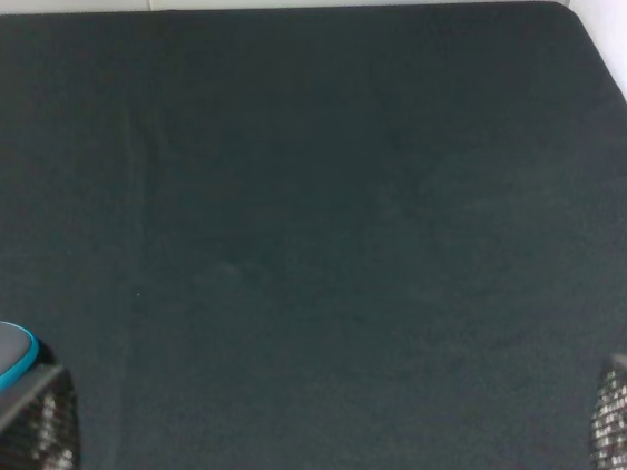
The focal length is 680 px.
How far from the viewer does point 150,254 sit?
46.6 cm

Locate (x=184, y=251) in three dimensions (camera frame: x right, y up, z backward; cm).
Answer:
(-8.9, -1.1, -46.8)

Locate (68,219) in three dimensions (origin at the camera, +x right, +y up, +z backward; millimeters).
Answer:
(-174, 11, -484)

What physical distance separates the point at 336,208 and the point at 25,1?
1.274ft

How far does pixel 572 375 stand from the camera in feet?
1.364

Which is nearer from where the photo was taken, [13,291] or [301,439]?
[301,439]

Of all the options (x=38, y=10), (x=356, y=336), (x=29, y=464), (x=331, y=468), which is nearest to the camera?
(x=29, y=464)

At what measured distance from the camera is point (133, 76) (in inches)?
23.34

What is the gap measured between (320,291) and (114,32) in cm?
34.6

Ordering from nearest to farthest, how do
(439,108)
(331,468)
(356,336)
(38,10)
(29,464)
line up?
(29,464) → (331,468) → (356,336) → (439,108) → (38,10)

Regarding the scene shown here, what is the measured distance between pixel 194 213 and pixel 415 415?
0.212 meters

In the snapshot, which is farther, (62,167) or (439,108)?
(439,108)

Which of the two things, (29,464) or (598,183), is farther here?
(598,183)

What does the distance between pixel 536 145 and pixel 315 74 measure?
19.8cm

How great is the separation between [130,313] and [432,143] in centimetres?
27.1

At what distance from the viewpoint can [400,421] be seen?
39.3 centimetres

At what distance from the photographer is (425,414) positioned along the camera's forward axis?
1.298ft

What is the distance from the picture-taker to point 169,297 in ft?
1.452

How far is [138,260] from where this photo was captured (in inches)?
18.18

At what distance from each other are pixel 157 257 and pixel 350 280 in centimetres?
13.2

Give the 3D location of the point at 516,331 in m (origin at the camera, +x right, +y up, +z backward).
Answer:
(0.129, -0.061, -0.434)

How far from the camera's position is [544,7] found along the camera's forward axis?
0.683 m

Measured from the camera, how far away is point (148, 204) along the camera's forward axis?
0.495 meters
